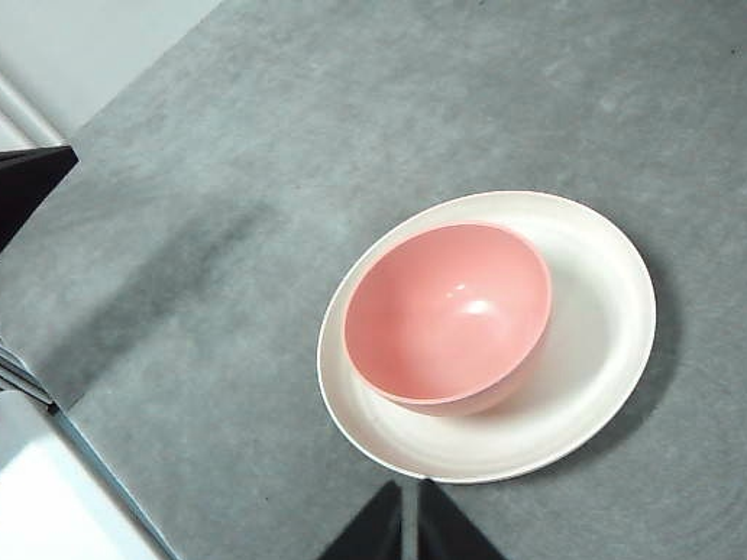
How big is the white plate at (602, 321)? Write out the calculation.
Physical size ≈ 20.2 cm
Edges: (318, 379), (653, 295)
Size in the image = √((653 - 318)² + (379 - 295)²) = 345 px
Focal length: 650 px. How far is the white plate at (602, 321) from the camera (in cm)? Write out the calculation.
Depth = focal length × physical size / size in the image = 650 × 20.2 / 345 = 38.1 cm
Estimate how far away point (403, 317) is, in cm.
40.5
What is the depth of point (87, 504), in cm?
43.8
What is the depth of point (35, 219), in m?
0.654
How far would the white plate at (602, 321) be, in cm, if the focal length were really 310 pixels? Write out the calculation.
Depth = focal length × physical size / size in the image = 310 × 20.2 / 345 = 18.2 cm
